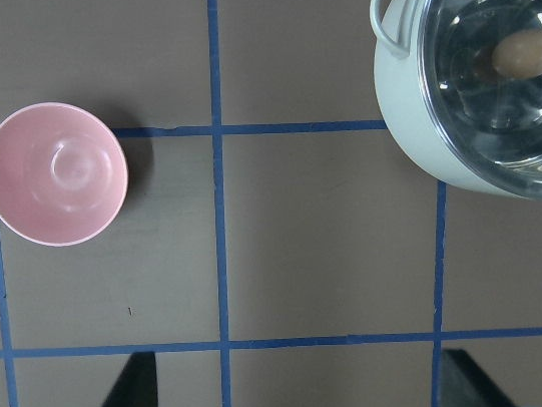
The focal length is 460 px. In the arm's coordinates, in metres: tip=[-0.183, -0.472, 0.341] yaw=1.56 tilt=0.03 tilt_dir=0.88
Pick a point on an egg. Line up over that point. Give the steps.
Egg: pixel (524, 55)
Spot straight below the gripper: (264, 210)
Offset right in the picture ≈ 0.229 m
Offset up in the picture ≈ 0.146 m
Picture right, in the arm's axes = (cos(yaw), sin(yaw)) = (cos(1.56), sin(1.56)) = (0.011, 1.000)
Picture up, in the arm's axes = (-sin(yaw), cos(yaw)) = (-1.000, 0.011)
Move = offset right × picture right + offset up × picture up = 0.229 × (0.011, 1.000) + 0.146 × (-1.000, 0.011) = (-0.143, 0.231) m
Goal = tip + move = (-0.183, -0.472) + (-0.143, 0.231) = (-0.326, -0.241) m
Distance to move = √((-0.143)² + 0.231²) = 0.272 m
Lined up to begin with (within 0.02 m)? 0.272 ≥ 0.02, so no
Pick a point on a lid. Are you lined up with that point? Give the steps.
Lid: pixel (500, 92)
Spot straight below the gripper: (264, 210)
Offset right in the picture ≈ 0.229 m
Offset up in the picture ≈ 0.117 m
Picture right, in the arm's axes = (cos(yaw), sin(yaw)) = (cos(1.56), sin(1.56)) = (0.011, 1.000)
Picture up, in the arm's axes = (-sin(yaw), cos(yaw)) = (-1.000, 0.011)
Move = offset right × picture right + offset up × picture up = 0.229 × (0.011, 1.000) + 0.117 × (-1.000, 0.011) = (-0.114, 0.230) m
Goal = tip + move = (-0.183, -0.472) + (-0.114, 0.230) = (-0.297, -0.242) m
Distance to move = √((-0.114)² + 0.230²) = 0.257 m
Lined up (within 0.02 m)? 0.257 ≥ 0.02, so no
